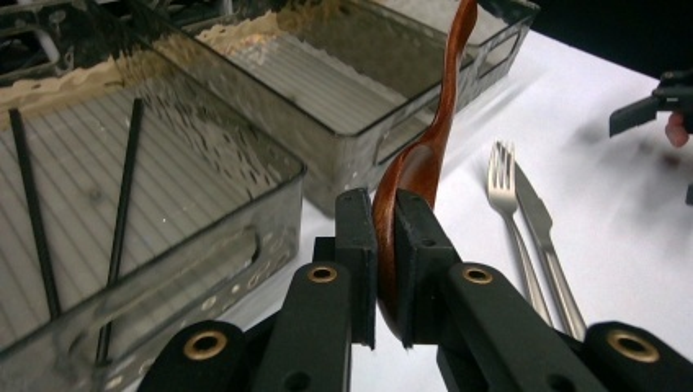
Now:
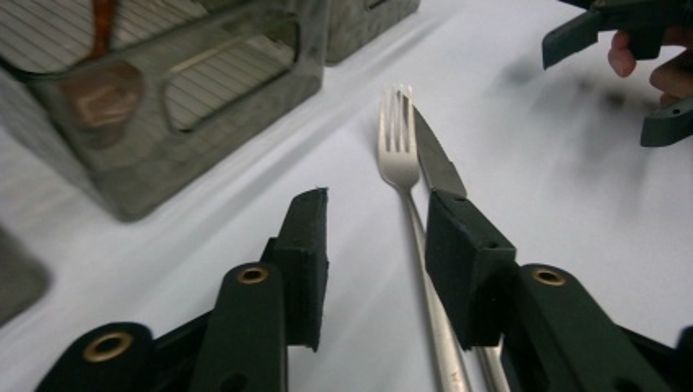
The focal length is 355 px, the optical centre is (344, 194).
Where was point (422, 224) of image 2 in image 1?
[523, 239]
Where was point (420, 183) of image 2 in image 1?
[518, 212]
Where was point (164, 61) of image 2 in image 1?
[391, 125]
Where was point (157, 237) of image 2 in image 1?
hidden
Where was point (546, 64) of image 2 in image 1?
[612, 133]
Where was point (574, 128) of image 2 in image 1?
[635, 182]
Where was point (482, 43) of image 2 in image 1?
[560, 106]
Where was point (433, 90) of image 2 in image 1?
[523, 143]
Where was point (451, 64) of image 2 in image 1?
[536, 122]
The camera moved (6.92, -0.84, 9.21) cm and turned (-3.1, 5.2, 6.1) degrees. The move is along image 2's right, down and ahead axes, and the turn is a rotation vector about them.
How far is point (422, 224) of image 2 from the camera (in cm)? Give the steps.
In image 1: (523, 239)
Lens distortion: small
With the camera's turn undone = (523, 239) rotated by (3.1, -5.2, -6.1) degrees = (486, 201)
Disparity in x = 486 - 422 = 64 px
Pixels from centre = 486 - 344 = 142 px
Depth = (focal length · move right - pixels from centre · move ahead) / disparity = (355 · 6.92 - 142 · 9.21) / 64 = (2456.6 - 1307.82) / 64 = 1148.78 / 64 = 17.9 cm
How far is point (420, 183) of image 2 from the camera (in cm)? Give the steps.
In image 1: (518, 212)
Lens distortion: small
With the camera's turn undone = (518, 212) rotated by (3.1, -5.2, -6.1) degrees = (480, 176)
Disparity in x = 480 - 420 = 60 px
Pixels from centre = 480 - 344 = 136 px
Depth = (focal length · move right - pixels from centre · move ahead) / disparity = (355 · 6.92 - 136 · 9.21) / 60 = (2456.6 - 1252.56) / 60 = 1204.04 / 60 = 20.1 cm
